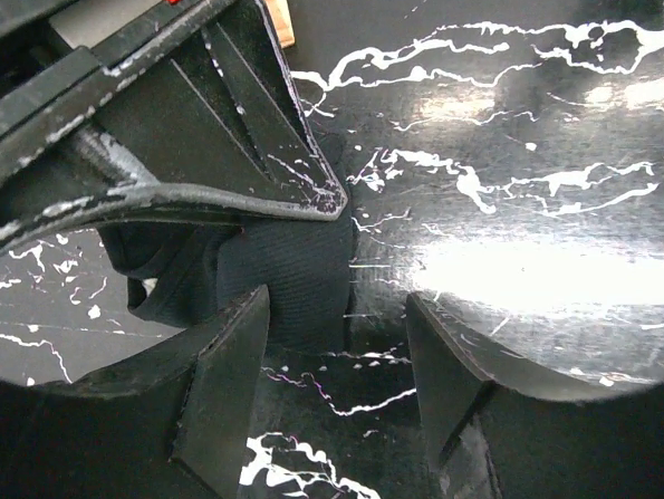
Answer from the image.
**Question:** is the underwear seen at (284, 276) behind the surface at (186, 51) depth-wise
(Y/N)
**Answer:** Y.

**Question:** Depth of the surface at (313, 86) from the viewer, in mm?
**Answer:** I'd estimate 207 mm.

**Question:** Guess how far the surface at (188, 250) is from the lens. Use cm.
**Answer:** Roughly 19.3 cm from the viewpoint.

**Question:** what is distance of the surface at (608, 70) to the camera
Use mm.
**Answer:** Maybe 179 mm.

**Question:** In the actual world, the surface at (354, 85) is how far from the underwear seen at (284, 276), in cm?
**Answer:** Close to 10.1 cm.

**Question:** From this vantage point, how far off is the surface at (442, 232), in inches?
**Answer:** Roughly 7.3 in from the viewpoint.

